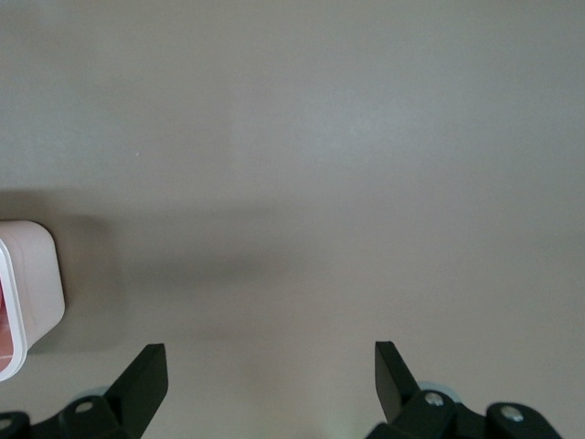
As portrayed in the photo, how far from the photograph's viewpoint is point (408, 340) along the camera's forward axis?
0.640 metres

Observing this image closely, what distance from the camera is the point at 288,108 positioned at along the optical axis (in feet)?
1.874

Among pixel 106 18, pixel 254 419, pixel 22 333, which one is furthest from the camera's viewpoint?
pixel 254 419

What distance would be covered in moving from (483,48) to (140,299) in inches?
27.99

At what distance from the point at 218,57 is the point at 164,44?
87mm

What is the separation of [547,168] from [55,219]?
84.1cm

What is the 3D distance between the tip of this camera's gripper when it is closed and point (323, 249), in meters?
0.452

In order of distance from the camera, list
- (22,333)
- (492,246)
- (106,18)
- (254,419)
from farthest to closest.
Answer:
(254,419) → (492,246) → (106,18) → (22,333)

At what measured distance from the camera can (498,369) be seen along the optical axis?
2.130 ft

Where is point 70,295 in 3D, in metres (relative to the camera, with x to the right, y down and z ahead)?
(-0.402, 0.135, 0.630)

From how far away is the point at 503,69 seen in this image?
0.559 m

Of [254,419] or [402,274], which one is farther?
[254,419]

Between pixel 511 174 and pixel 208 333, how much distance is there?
0.592 metres

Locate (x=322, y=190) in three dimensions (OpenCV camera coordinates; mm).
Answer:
(46, -51, 594)

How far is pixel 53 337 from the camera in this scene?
2.116 ft

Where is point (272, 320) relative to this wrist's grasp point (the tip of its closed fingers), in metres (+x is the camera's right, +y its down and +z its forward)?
(-0.028, 0.119, 0.471)

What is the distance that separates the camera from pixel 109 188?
596mm

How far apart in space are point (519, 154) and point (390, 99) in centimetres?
23.5

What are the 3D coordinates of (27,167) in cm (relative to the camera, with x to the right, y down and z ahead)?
(-45.0, -9.0, 59.1)

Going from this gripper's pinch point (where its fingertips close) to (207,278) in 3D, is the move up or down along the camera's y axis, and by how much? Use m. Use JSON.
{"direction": "down", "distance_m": 0.041}

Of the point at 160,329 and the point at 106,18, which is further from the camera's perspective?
the point at 160,329

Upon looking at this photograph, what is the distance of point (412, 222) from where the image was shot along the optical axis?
1.977ft

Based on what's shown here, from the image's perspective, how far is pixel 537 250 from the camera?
1.998 ft

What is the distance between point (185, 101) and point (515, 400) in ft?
2.633

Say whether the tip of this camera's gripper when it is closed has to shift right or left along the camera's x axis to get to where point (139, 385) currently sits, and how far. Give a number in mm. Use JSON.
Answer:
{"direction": "left", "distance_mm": 44}

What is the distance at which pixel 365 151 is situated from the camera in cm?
58.3
